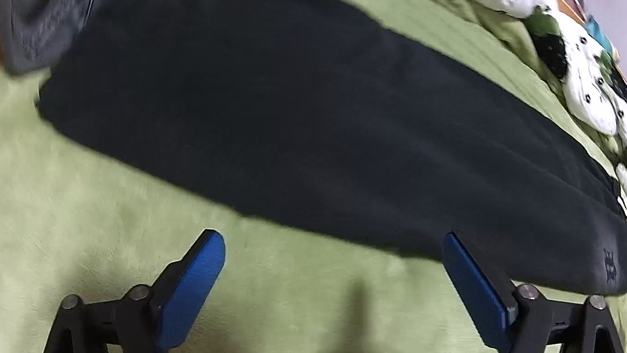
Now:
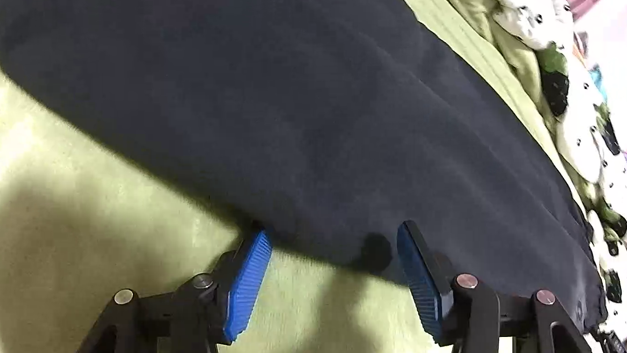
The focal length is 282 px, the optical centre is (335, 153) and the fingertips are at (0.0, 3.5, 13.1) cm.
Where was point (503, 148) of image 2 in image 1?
[498, 128]
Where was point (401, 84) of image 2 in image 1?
[372, 96]
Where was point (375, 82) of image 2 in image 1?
[345, 100]
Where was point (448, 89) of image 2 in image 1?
[424, 86]
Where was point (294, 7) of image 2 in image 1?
[263, 49]
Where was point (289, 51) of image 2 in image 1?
[264, 88]
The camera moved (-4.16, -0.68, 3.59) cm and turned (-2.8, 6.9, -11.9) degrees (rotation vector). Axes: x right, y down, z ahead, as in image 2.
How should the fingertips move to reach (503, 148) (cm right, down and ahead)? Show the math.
Same point in image 1: (498, 128)
Lens distortion: too large to triangulate
Depth by eye ≈ 30.0 cm
Right of the camera ≈ 20.5 cm
Down from the camera ≈ -0.5 cm
Offset = (right, down, depth) − fingertips = (20.5, -0.5, 30.0) − (0.0, 3.5, 13.1) = (20.5, -4.0, 16.9) cm
Would the fingertips close on that exact spot? no
